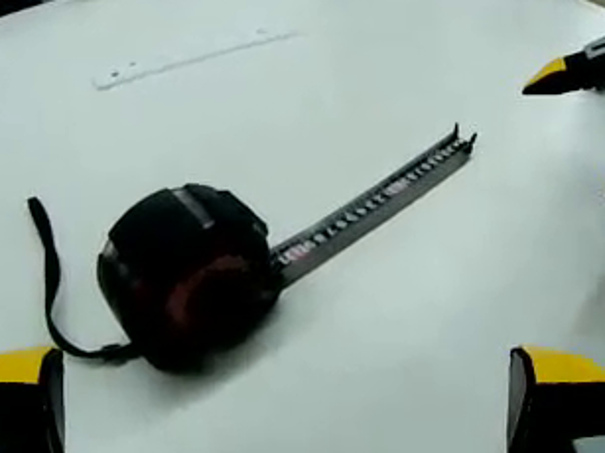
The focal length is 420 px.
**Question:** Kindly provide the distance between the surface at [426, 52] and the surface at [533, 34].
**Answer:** 38.4 centimetres

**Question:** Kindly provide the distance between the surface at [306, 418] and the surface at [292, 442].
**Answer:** 1.5 centimetres

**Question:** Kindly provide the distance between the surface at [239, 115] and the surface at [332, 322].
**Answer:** 25.0 centimetres

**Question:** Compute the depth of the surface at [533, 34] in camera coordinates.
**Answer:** 73.7 centimetres

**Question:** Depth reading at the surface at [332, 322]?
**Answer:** 24.7 centimetres

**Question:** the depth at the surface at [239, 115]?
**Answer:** 41.0 centimetres

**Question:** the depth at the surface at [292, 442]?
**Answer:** 19.5 centimetres

